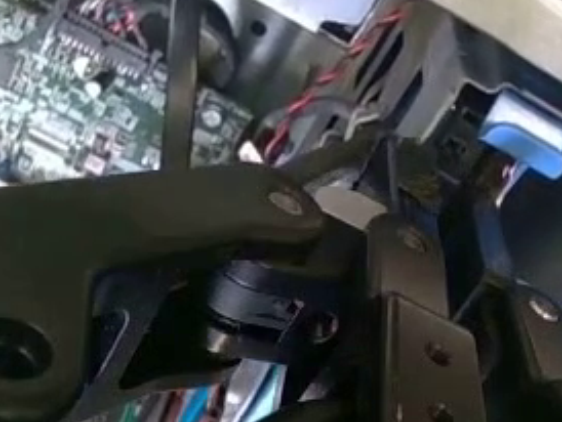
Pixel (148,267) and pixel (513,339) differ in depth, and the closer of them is pixel (148,267).
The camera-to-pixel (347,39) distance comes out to 20.1 centimetres.
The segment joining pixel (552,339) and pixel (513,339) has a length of 0.6 centimetres.
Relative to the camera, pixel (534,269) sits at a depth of 23.2 centimetres.
